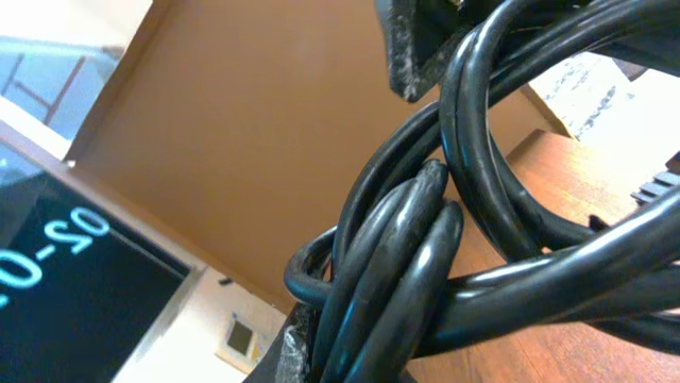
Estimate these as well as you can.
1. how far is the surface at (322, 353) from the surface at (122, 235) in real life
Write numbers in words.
ninety-seven centimetres
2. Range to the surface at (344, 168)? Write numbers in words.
eighty-three centimetres
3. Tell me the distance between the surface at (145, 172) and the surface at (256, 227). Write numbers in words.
thirty centimetres
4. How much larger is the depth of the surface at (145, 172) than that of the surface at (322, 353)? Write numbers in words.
seventy-eight centimetres
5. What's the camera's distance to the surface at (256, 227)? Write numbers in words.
ninety centimetres
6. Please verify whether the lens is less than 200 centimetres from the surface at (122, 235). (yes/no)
yes
